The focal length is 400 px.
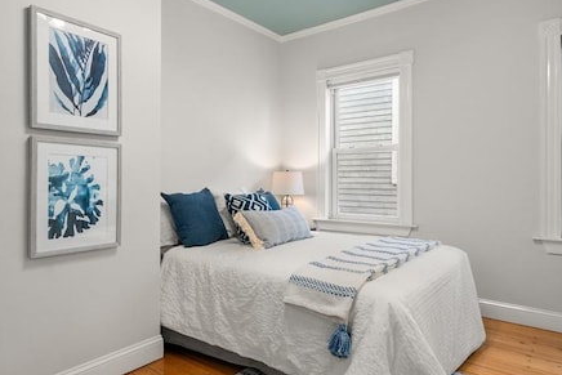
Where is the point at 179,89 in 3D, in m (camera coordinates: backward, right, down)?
(-3.30, -0.85, -0.81)

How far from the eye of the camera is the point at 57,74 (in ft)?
6.34

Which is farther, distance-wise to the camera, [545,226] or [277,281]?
[545,226]

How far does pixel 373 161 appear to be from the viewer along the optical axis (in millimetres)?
3926

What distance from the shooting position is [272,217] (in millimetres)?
2854

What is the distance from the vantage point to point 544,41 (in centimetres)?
300

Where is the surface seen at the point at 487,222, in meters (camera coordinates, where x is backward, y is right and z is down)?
(-3.25, 1.63, 0.27)

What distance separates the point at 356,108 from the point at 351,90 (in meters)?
0.20

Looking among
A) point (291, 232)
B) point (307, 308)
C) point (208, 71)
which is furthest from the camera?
point (208, 71)

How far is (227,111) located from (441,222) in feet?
7.04

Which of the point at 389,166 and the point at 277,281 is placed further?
the point at 389,166

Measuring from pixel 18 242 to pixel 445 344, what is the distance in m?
2.16

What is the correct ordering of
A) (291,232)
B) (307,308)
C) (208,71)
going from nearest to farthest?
(307,308) → (291,232) → (208,71)

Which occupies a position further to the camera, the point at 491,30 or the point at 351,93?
the point at 351,93

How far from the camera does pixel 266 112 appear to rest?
4.26 metres

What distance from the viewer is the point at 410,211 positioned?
362 cm

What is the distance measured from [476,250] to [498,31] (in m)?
1.72

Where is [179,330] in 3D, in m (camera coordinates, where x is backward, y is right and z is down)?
(-2.48, -0.63, 0.89)

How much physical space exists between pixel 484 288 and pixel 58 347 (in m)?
3.02

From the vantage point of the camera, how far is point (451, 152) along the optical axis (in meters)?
3.42

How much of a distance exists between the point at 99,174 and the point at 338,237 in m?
1.79

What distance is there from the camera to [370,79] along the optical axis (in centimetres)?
386

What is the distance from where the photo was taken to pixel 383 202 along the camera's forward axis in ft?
12.7
